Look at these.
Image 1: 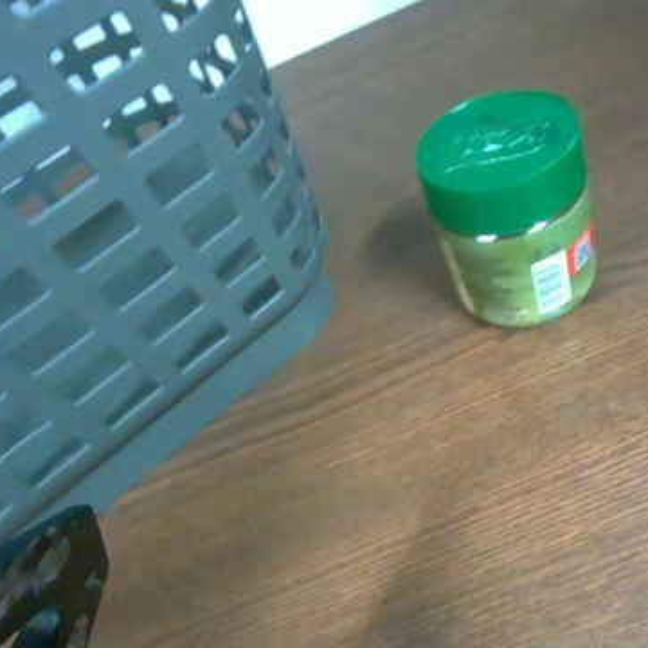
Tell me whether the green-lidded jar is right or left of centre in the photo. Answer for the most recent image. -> right
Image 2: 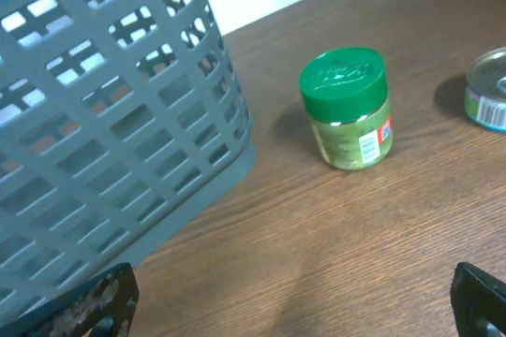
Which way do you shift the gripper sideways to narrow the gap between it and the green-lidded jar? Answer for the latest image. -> right
